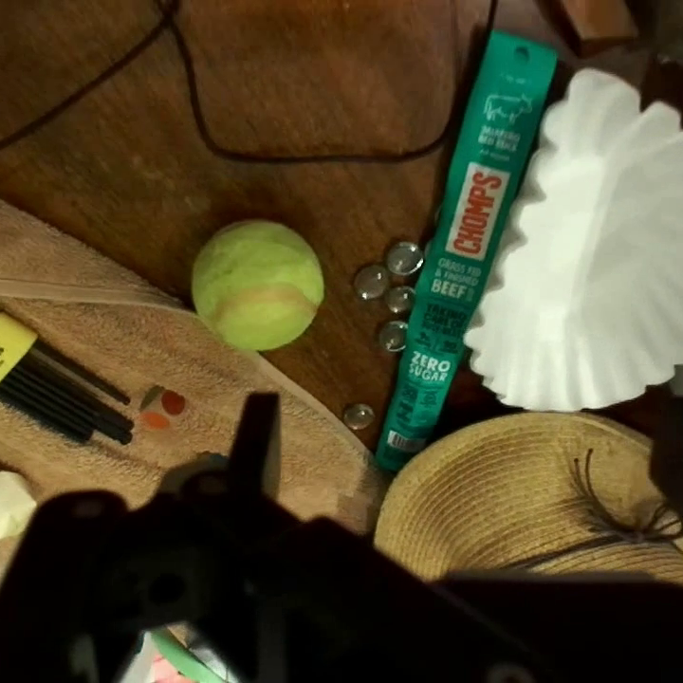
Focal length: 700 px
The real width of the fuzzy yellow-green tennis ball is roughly 6.1 centimeters.
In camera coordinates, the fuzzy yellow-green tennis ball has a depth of 31.3 centimeters.
